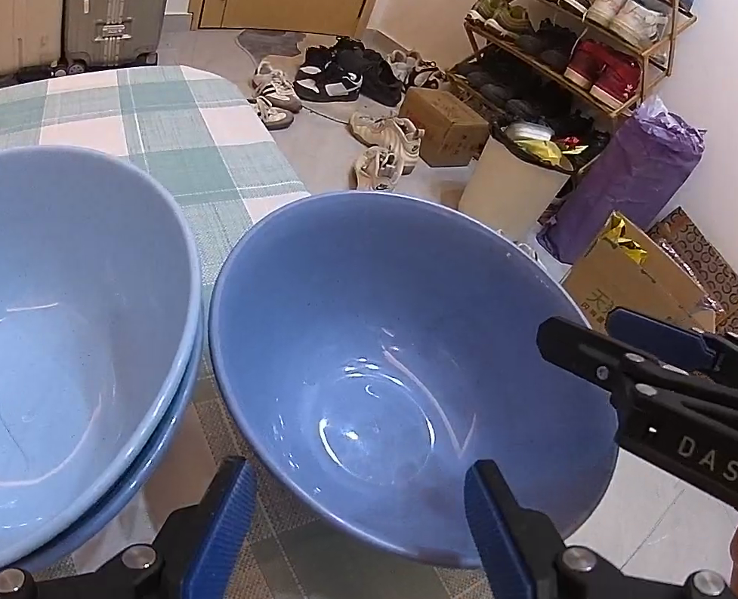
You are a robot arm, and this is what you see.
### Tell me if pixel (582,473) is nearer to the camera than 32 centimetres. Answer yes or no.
Yes

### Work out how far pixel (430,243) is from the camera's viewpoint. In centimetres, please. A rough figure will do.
23 centimetres

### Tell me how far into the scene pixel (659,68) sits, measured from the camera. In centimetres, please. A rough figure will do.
110 centimetres

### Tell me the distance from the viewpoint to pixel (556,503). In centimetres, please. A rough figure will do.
15 centimetres

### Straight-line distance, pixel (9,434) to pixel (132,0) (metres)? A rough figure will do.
1.54 metres

